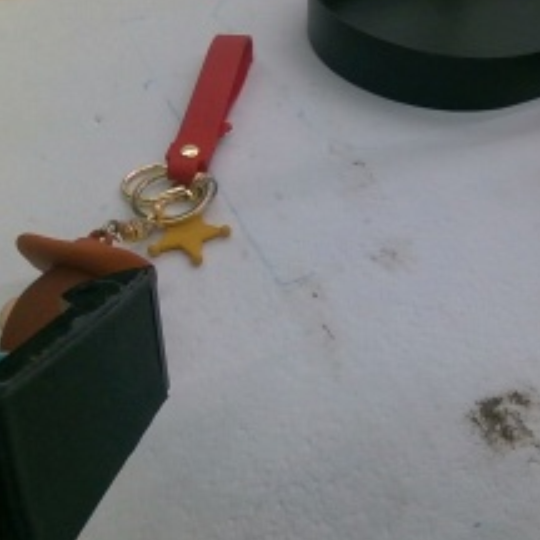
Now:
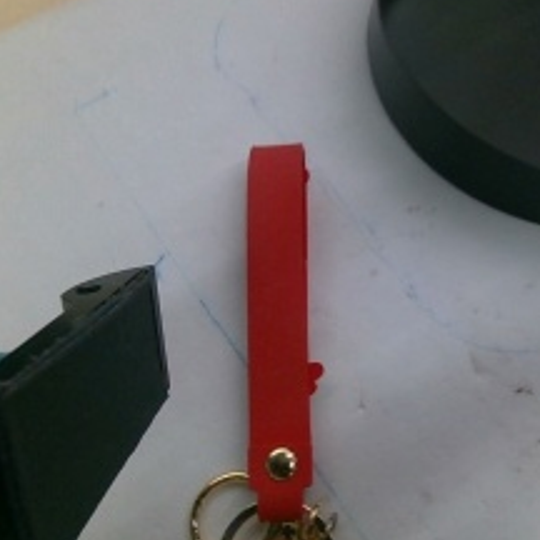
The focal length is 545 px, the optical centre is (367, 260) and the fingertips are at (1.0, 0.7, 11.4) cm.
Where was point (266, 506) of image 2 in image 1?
[174, 168]
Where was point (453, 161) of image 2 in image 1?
[347, 62]
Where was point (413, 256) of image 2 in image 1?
[307, 102]
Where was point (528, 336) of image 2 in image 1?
[371, 143]
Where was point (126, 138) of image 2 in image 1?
[147, 35]
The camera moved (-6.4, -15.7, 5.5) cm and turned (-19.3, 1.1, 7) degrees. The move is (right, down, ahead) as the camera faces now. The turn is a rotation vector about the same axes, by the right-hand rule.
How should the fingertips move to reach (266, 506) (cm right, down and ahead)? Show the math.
Same point in image 1: (174, 168)
Lens distortion: small
With the camera's turn undone = (174, 168) rotated by (19.3, -1.1, -7) degrees = (115, -12)
Parallax in y = -12 − 506 = -518 px
Pixels from centre = -12 − 260 = -272 px
Depth = (focal length × move down − pixels from centre × move ahead) / parallax = (545 × (-15.7) − (-272) × 5.5) / (-518) = (-8556.5 − (-1496)) / (-518) = -7060.5 / (-518) = 13.6 cm
Right of the camera = (x − centre x) × depth / focal length = (266 − 367) × 13.6 / 545 = -2.5 cm
Down from the camera = (y − centre y) × depth / focal length = (506 − 260) × 13.6 / 545 = 6.1 cm
Offset = (right, down, depth) − fingertips = (-2.5, 6.1, 13.6) − (1.0, 0.7, 11.4) = (-3.5, 5.4, 2.2) cm
Would the fingertips close on that exact spot? no
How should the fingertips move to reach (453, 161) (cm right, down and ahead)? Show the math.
Same point in image 1: (347, 62)
Lens distortion: small
With the camera's turn undone = (347, 62) rotated by (19.3, -1.1, -7) degrees = (289, -180)
Parallax in y = -180 − 161 = -341 px
Pixels from centre = -180 − 260 = -440 px
Depth = (focal length × move down − pixels from centre × move ahead) / parallax = (545 × (-15.7) − (-440) × 5.5) / (-341) = (-8556.5 − (-2420)) / (-341) = -6136.5 / (-341) = 18.0 cm
Right of the camera = (x − centre x) × depth / focal length = (453 − 367) × 18.0 / 545 = 2.8 cm
Down from the camera = (y − centre y) × depth / focal length = (161 − 260) × 18.0 / 545 = -3.3 cm
Offset = (right, down, depth) − fingertips = (2.8, -3.3, 18.0) − (1.0, 0.7, 11.4) = (1.8, -4.0, 6.6) cm
Would the fingertips close on that exact spot? no
